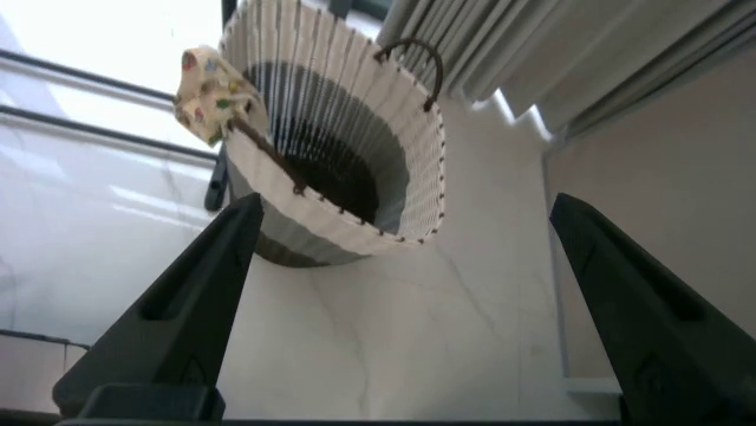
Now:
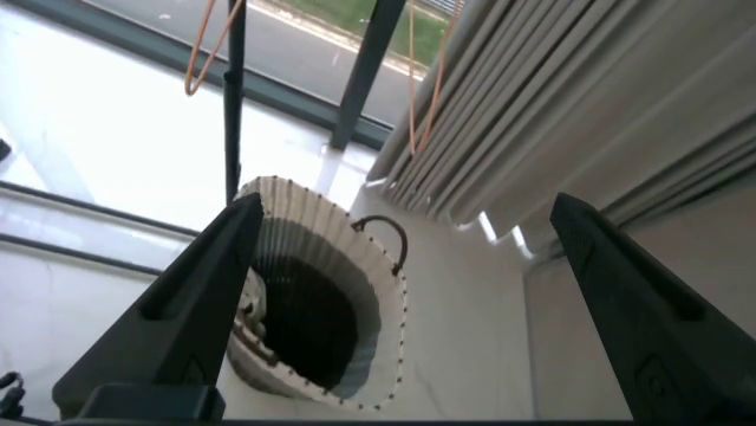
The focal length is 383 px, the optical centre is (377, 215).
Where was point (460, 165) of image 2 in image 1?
[477, 24]
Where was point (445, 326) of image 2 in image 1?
[465, 207]
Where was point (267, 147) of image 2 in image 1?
hidden
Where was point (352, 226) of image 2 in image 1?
[375, 57]
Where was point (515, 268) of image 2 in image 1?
[534, 150]
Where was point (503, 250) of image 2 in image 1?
[521, 131]
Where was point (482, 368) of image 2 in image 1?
[504, 249]
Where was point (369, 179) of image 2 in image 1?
hidden
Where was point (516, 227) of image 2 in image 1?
[534, 106]
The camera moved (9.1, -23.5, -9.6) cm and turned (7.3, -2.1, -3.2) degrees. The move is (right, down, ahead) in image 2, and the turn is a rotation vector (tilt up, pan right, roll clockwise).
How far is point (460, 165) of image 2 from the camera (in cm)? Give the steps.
In image 1: (477, 24)
Lens distortion: small
With the camera's turn undone = (477, 24) rotated by (-7.3, 2.1, 3.2) degrees = (495, 86)
Shift in y = 86 - 165 = -79 px
Pixels from centre = 86 - 215 = -129 px
Depth = (focal length · move down - pixels from centre · move ahead) / shift = (383 · (-23.5) - (-129) · (-9.6)) / (-79) = (-9000.5 - 1238.4) / (-79) = -10238.9 / (-79) = 129.6 cm
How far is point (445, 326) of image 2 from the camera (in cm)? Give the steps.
In image 1: (465, 207)
Lens distortion: small
With the camera's turn undone = (465, 207) rotated by (-7.3, 2.1, 3.2) degrees = (479, 262)
Shift in y = 262 - 326 = -64 px
Pixels from centre = 262 - 215 = 47 px
Depth = (focal length · move down - pixels from centre · move ahead) / shift = (383 · (-23.5) - 47 · (-9.6)) / (-64) = (-9000.5 - (-451.2)) / (-64) = -8549.3 / (-64) = 133.6 cm
